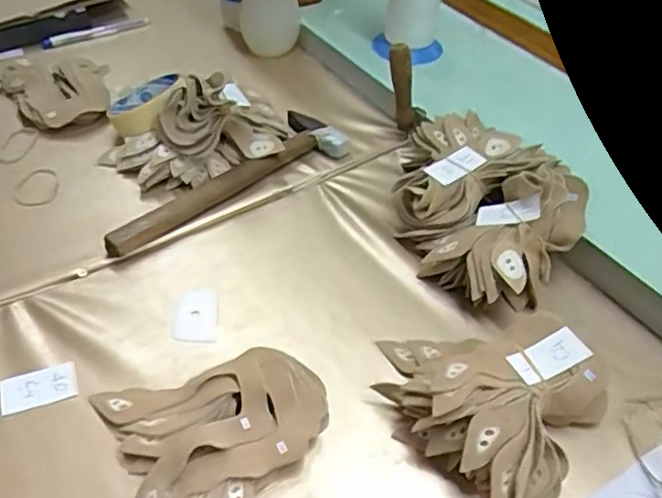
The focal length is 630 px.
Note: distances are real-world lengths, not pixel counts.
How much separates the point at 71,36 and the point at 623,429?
701 mm

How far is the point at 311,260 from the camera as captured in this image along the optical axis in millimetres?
531

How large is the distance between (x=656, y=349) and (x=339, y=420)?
10.01 inches

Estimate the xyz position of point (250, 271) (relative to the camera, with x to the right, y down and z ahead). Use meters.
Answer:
(-0.068, 0.019, 0.526)

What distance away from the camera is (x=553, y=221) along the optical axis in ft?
1.630

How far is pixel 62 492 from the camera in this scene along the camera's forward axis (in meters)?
0.392

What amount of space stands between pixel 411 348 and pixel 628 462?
16.4cm

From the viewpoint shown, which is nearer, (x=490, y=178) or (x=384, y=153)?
(x=490, y=178)

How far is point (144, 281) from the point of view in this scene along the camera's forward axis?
1.693 feet

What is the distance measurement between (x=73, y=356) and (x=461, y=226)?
1.051 feet

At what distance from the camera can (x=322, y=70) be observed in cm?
72.8

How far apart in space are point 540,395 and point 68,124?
0.511m

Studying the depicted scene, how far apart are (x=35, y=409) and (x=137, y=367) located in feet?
0.235

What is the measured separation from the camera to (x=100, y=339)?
47.0cm

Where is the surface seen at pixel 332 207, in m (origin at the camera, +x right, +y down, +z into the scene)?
(0.001, -0.039, 0.584)

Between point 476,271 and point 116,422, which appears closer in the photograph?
point 116,422

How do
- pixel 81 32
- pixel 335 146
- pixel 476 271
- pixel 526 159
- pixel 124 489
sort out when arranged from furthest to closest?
pixel 81 32
pixel 335 146
pixel 526 159
pixel 476 271
pixel 124 489

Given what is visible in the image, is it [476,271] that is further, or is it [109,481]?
[476,271]

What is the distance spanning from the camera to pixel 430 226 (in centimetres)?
54.0

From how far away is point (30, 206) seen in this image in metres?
0.568

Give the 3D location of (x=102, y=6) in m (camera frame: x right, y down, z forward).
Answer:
(-0.285, -0.302, 0.782)

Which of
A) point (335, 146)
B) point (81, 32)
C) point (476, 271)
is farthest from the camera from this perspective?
point (81, 32)

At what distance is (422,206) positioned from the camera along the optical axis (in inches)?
20.84
